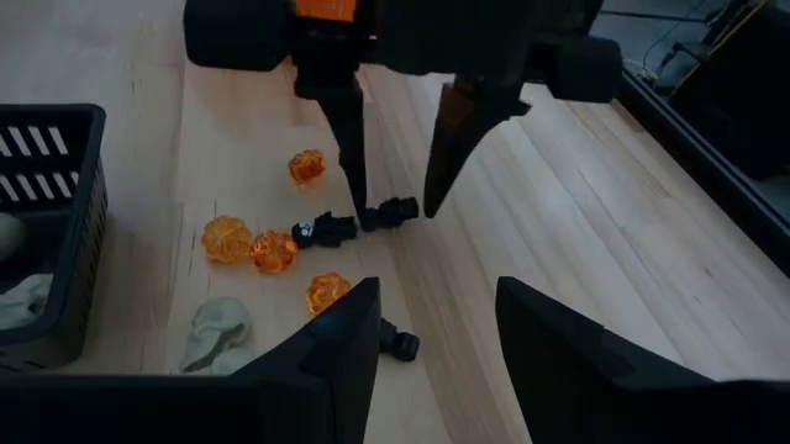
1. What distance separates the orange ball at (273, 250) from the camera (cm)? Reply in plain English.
Roughly 20.2 centimeters.
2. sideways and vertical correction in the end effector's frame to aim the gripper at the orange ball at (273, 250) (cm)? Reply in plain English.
You'd move 7.4 centimeters left and 2.8 centimeters down.
